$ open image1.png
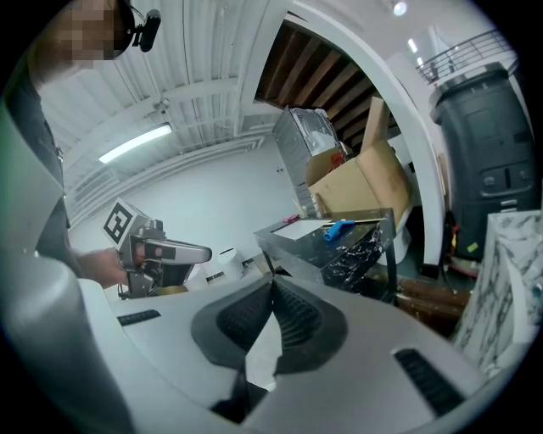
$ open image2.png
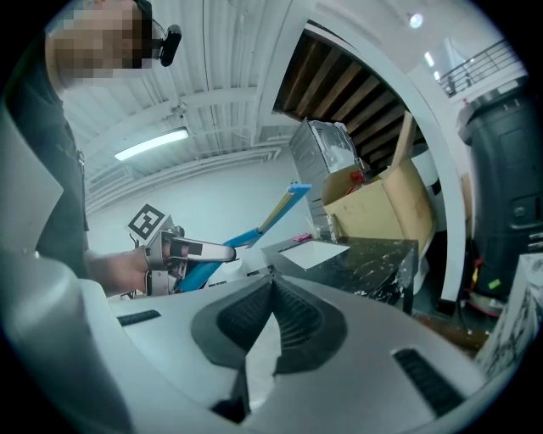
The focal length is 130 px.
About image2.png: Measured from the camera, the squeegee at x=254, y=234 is 0.23 m away.
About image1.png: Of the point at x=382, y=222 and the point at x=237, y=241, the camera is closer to the point at x=382, y=222.
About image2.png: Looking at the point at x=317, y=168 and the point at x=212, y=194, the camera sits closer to the point at x=317, y=168.
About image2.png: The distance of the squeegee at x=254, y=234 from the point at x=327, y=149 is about 1.23 m.
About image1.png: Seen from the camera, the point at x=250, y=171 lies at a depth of 2.91 m.
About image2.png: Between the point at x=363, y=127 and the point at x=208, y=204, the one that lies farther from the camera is the point at x=208, y=204.
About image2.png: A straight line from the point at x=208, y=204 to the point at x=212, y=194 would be 0.23 m long.
